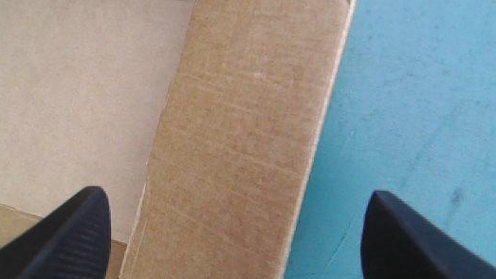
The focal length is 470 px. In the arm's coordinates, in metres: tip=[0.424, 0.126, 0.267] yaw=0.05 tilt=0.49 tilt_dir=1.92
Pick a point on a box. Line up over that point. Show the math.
Box: at (140, 45)
Going straight down, the gripper lands at: (275, 177)
Gap right in the image ≈ -0.093 m
Gap up in the image ≈ 0.088 m
Image right, in the arm's axes = (cos(yaw), sin(yaw)) = (cos(0.05), sin(0.05)) = (0.999, 0.050)
Image up, in the arm's axes = (-sin(yaw), cos(yaw)) = (-0.050, 0.999)
Move = gap right × image right + gap up × image up = -0.093 × (0.999, 0.050) + 0.088 × (-0.050, 0.999) = (-0.097, 0.083) m
New position = tip + move = (0.424, 0.126) + (-0.097, 0.083) = (0.327, 0.209) m
Distance to move = √((-0.097)² + 0.083²) = 0.128 m
Lined up already (within 0.02 m)? 0.128 ≥ 0.02, so no
